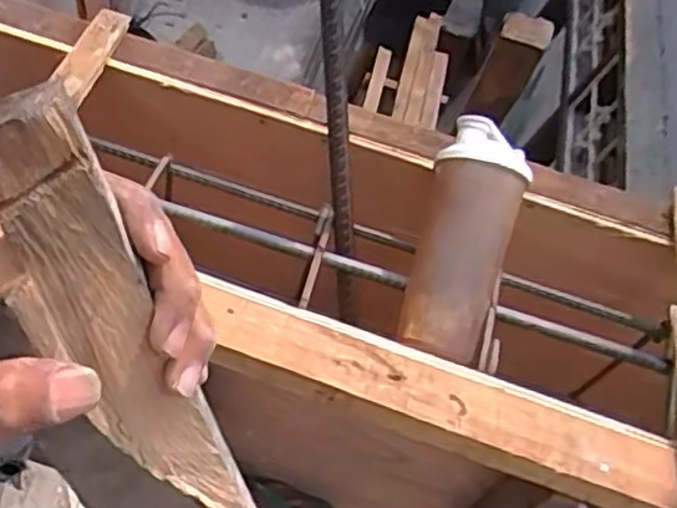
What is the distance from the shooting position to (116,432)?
0.280 metres

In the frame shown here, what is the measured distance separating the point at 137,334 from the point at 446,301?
520mm

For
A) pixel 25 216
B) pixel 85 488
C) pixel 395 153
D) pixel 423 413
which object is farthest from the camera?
pixel 395 153

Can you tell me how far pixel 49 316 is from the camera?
0.242 metres

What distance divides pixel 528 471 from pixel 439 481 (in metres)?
0.188

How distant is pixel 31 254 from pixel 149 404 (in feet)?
0.275

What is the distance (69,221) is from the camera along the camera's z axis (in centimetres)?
23.0

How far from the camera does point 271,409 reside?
78.2 centimetres

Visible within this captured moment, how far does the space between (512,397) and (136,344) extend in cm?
44.4

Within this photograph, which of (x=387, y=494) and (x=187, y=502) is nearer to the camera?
(x=187, y=502)

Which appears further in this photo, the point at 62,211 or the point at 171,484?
the point at 171,484

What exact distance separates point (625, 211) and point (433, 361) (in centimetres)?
27.1

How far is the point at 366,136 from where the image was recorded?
30.71 inches

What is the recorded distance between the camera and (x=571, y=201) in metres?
0.793

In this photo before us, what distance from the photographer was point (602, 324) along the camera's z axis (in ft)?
2.588

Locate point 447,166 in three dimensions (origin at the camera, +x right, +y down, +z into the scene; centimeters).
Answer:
(9.4, -8.0, 72.3)

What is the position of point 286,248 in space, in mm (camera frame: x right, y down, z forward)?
(-52, -6, 740)

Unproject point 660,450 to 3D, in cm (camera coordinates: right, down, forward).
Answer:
(24.0, 14.9, 65.1)

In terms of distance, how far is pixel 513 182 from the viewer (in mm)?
703

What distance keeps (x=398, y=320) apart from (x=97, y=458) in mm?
501

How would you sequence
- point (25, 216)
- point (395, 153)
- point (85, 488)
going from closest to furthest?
point (25, 216) → point (85, 488) → point (395, 153)

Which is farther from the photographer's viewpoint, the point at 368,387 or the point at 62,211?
the point at 368,387

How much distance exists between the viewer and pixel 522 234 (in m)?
0.818
